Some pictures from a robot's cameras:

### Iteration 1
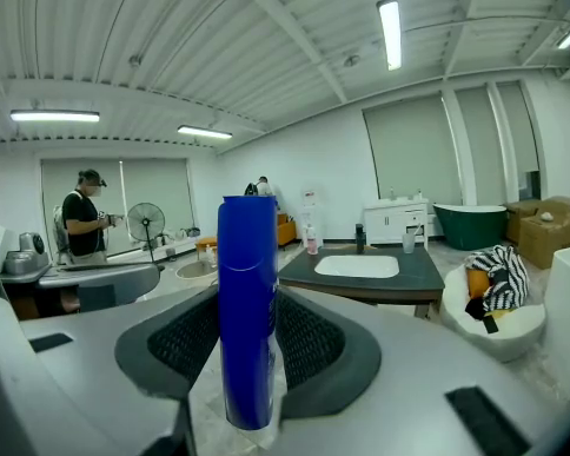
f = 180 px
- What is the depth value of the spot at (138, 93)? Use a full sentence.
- The camera's distance to the spot at (138, 93) comes out to 4.5 feet.
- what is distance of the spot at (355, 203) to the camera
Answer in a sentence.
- The camera is separated from the spot at (355, 203) by 10.9 feet.
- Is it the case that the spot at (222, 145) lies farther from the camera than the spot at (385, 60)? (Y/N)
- Y
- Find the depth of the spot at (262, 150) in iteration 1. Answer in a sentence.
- The spot at (262, 150) in iteration 1 has a depth from the camera of 13.2 feet.
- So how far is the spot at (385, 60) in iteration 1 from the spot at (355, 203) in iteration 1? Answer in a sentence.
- distance from the spot at (385, 60) in iteration 1 to the spot at (355, 203) in iteration 1 is roughly 7.9 feet

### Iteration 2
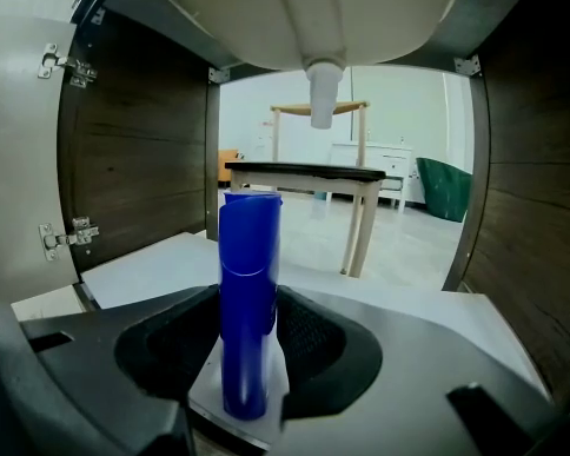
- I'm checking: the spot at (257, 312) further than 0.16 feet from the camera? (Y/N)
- Y
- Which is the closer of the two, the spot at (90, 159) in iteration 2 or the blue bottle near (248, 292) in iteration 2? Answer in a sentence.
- Out of the spot at (90, 159) in iteration 2 and the blue bottle near (248, 292) in iteration 2, closest to the camera is the blue bottle near (248, 292) in iteration 2.
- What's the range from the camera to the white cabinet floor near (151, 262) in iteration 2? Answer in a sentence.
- The depth of the white cabinet floor near (151, 262) in iteration 2 is 0.9 feet.
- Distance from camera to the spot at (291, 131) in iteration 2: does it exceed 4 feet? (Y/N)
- Y
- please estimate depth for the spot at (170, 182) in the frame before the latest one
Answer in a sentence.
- From the lens, the spot at (170, 182) in the frame before the latest one is about 12.3 feet away.
